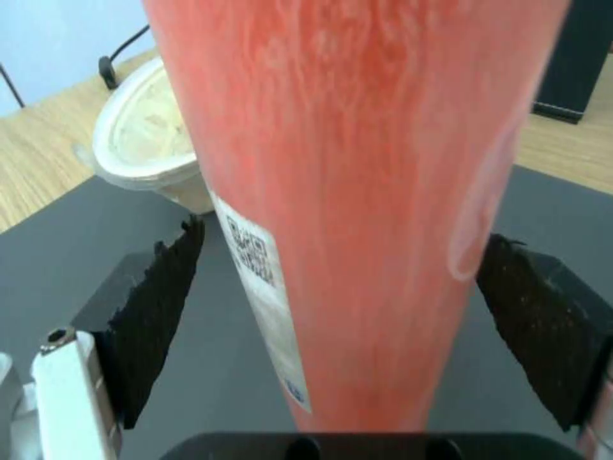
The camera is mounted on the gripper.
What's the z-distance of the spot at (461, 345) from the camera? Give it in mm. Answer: 173 millimeters
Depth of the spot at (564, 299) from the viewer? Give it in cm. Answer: 7.7 centimeters
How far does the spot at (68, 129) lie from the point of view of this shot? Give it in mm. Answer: 418 millimeters
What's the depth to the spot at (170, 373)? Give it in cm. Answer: 18.4 centimeters
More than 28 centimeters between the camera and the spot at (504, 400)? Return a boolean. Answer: False
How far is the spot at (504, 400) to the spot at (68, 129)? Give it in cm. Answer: 52.8 centimeters
